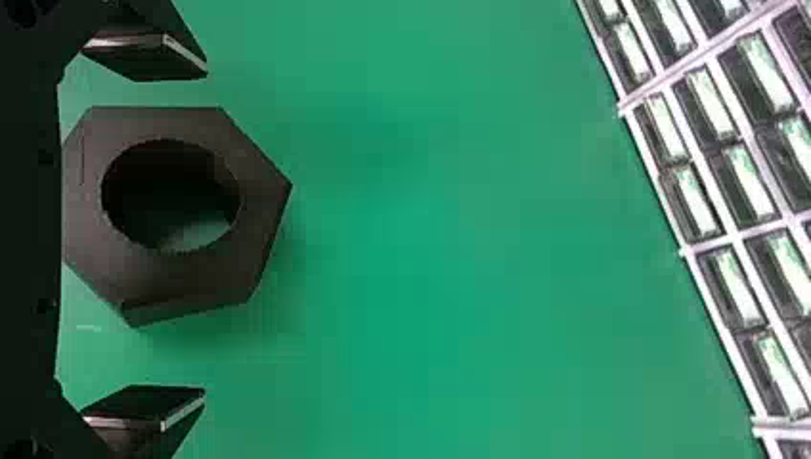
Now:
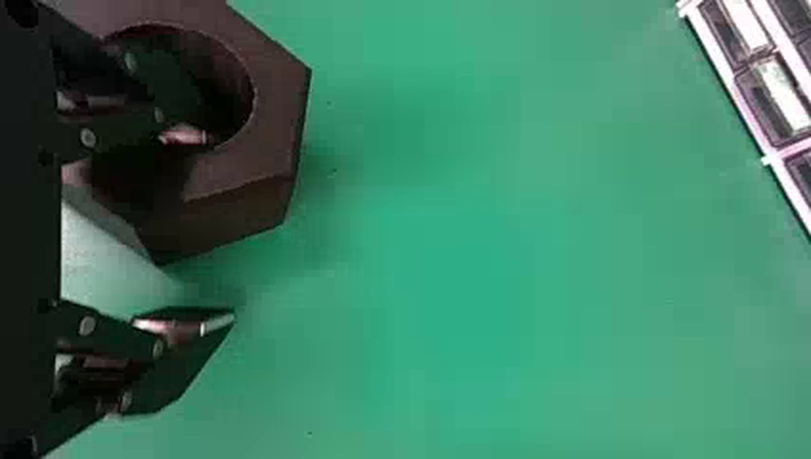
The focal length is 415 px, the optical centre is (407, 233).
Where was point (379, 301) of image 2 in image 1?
[320, 371]
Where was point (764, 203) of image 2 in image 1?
[676, 290]
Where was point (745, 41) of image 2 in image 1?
[666, 147]
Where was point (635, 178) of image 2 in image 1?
[564, 265]
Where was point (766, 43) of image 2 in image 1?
[683, 152]
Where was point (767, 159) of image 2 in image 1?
[683, 252]
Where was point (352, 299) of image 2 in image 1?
[295, 368]
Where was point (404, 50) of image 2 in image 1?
[366, 138]
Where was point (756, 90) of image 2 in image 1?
[675, 191]
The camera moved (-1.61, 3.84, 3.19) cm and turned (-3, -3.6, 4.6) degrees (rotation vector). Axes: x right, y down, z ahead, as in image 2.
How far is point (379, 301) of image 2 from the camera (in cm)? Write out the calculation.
Match in image 1: (320, 371)
Lens distortion: small
Corrected for the turn = (320, 371) rotated by (3, 3.6, -4.6) degrees = (358, 351)
Parallax in y = 351 - 301 = 50 px
Pixels from centre = 351 - 233 = 118 px
Depth = (focal length * move down - pixels from centre * move ahead) / parallax = (415 * 3.84 - 118 * 3.19) / 50 = (1593.6 - 376.42) / 50 = 1217.18 / 50 = 24.3 cm
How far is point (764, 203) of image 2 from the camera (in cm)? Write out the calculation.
Match in image 1: (676, 290)
Lens distortion: small
Corrected for the turn = (676, 290) rotated by (3, 3.6, -4.6) degrees = (716, 246)
Parallax in x = 716 - 764 = -48 px
Pixels from centre = 716 - 407 = 309 px
Depth = (focal length * move right - pixels from centre * move ahead) / parallax = (415 * (-1.61) - 309 * 3.19) / (-48) = (-668.15 - 985.71) / (-48) = -1653.86 / (-48) = 34.5 cm
